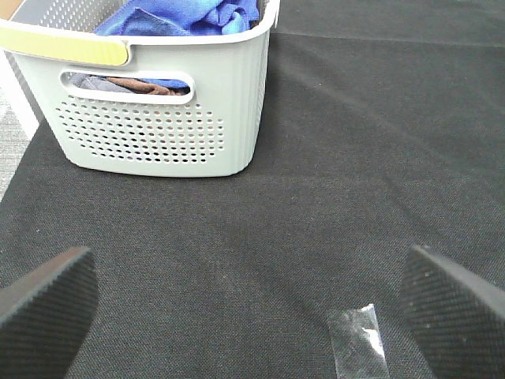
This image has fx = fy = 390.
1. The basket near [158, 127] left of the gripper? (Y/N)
Y
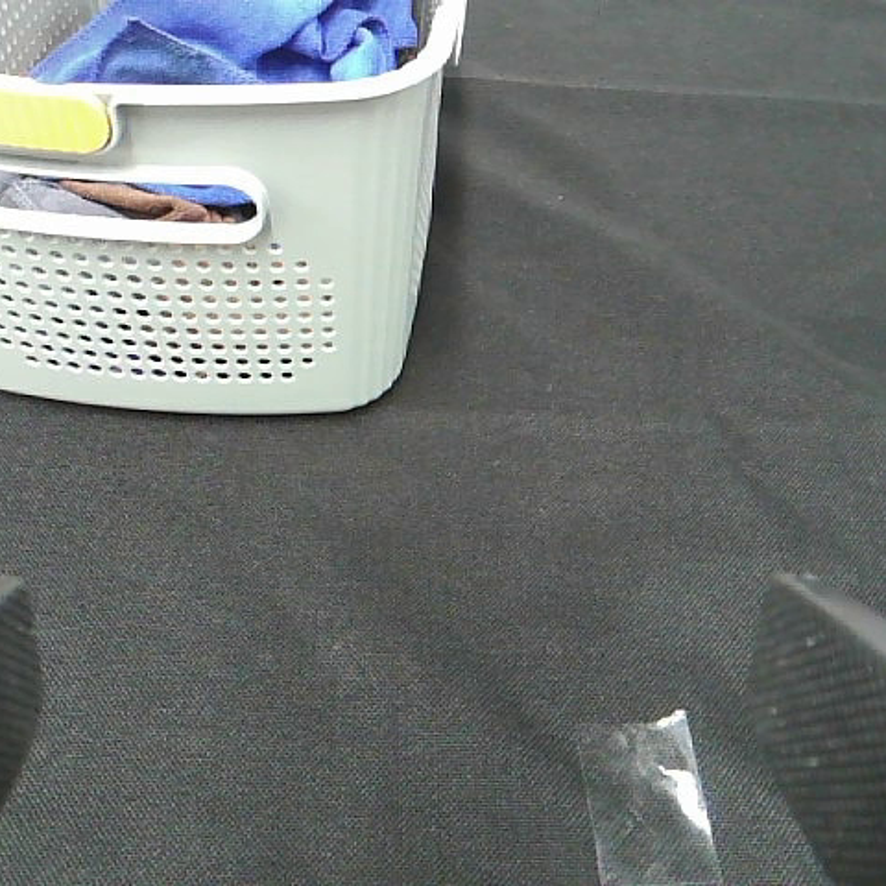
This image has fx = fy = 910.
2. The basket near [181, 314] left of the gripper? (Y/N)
Y
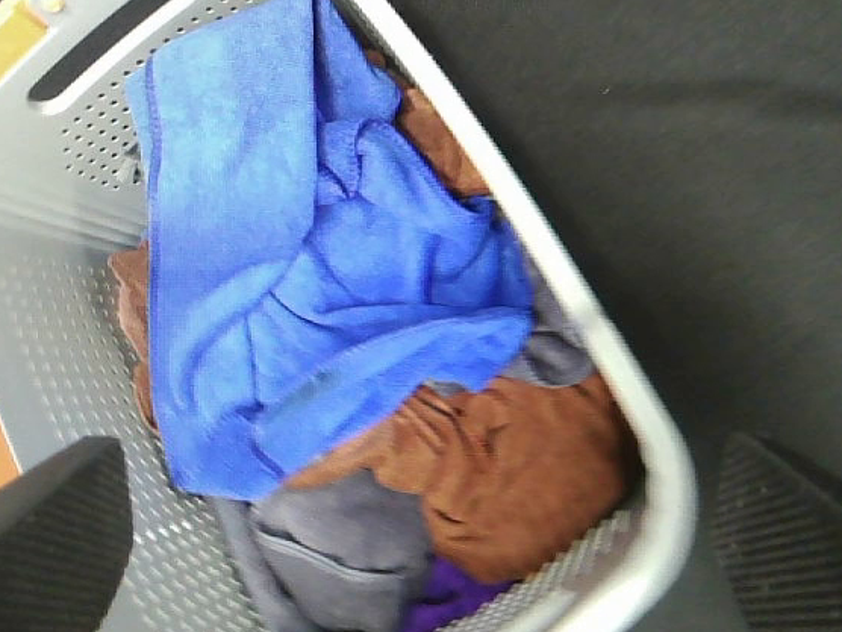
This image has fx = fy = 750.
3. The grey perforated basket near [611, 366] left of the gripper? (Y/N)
N
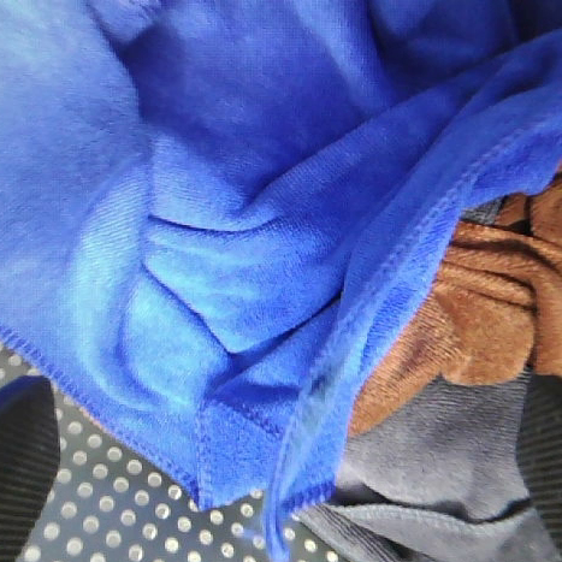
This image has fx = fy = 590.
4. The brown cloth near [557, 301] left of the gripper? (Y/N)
N
